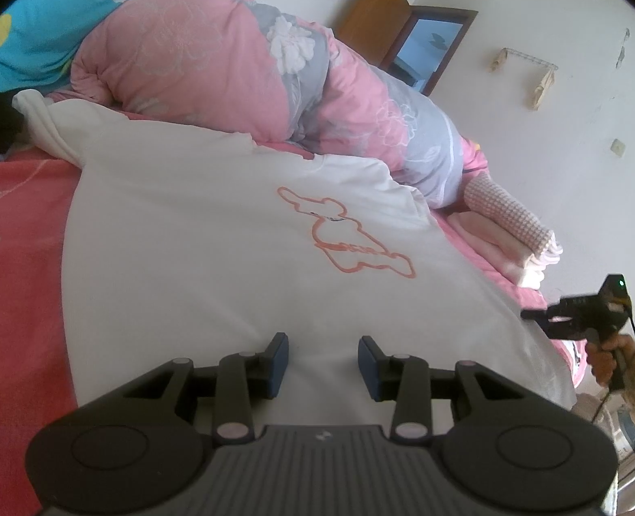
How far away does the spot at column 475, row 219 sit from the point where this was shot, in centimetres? 71.4 centimetres
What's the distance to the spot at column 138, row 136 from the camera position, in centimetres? 25.8 centimetres
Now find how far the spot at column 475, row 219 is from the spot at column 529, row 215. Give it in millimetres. 154 millimetres
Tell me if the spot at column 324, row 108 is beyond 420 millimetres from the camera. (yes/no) yes
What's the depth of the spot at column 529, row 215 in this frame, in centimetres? 59.2 centimetres
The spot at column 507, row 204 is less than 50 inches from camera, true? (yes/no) yes
